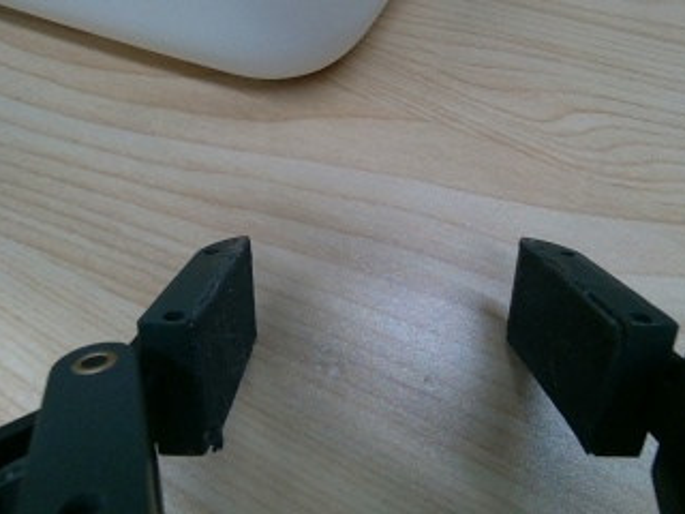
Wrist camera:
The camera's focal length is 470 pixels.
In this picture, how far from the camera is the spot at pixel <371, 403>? 9.8cm.
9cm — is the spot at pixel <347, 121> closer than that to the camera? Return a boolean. False
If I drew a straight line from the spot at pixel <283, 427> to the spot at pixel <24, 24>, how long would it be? 16.5cm.
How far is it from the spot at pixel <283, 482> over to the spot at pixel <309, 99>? 10.6cm.
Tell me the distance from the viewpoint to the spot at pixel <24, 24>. 16.1cm.
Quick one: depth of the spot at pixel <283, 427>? 9.6cm.
